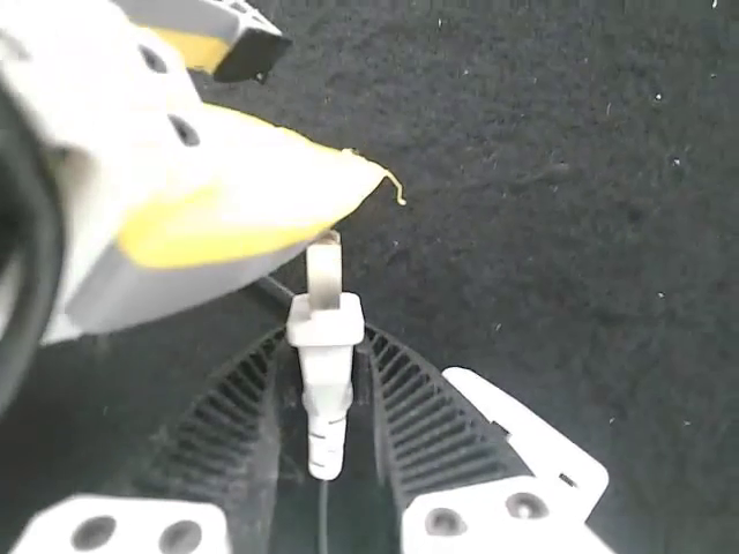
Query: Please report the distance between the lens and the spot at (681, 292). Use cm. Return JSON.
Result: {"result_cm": 16.6}
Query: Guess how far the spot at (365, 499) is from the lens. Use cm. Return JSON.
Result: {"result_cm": 14.9}
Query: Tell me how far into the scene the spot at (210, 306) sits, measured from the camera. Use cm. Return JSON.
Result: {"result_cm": 15.6}
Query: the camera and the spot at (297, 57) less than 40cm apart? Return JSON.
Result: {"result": true}
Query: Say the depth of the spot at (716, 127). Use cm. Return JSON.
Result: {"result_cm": 17.6}
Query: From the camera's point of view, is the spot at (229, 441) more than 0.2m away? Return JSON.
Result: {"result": false}
